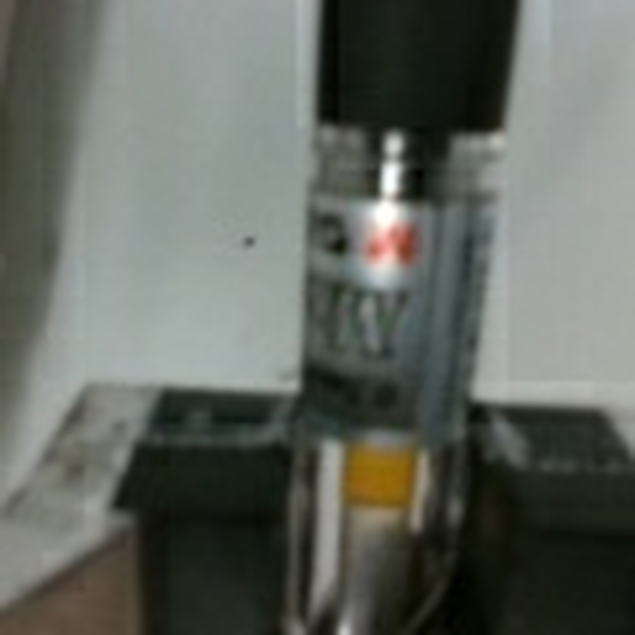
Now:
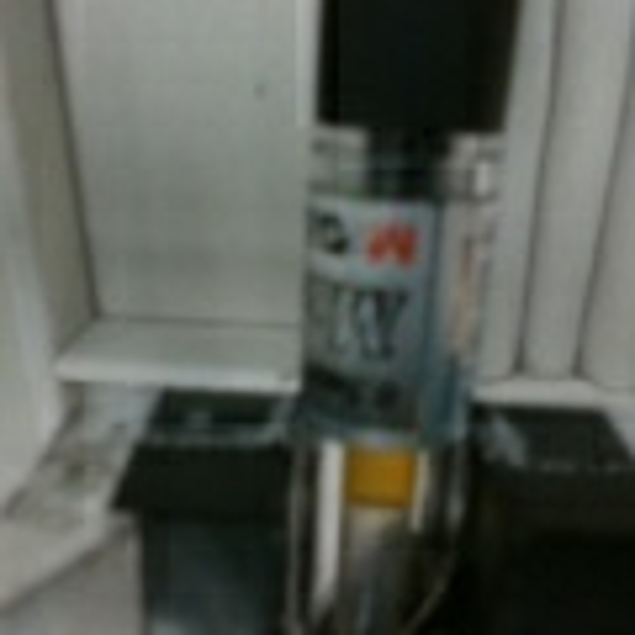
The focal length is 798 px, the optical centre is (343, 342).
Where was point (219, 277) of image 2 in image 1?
out of view
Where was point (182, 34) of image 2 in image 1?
out of view
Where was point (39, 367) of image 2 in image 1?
out of view
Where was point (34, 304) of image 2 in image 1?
out of view
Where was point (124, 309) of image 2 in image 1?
out of view
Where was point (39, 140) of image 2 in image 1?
out of view
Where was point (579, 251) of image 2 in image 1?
out of view
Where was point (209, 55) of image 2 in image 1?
out of view
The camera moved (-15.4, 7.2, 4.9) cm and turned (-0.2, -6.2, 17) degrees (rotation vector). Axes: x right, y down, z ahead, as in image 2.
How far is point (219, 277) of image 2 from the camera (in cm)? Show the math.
Same point in image 1: out of view, so can't triangulate
Depth: about 14.4 cm
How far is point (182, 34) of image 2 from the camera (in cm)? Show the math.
Same point in image 1: out of view, so can't triangulate
Depth: about 12.6 cm
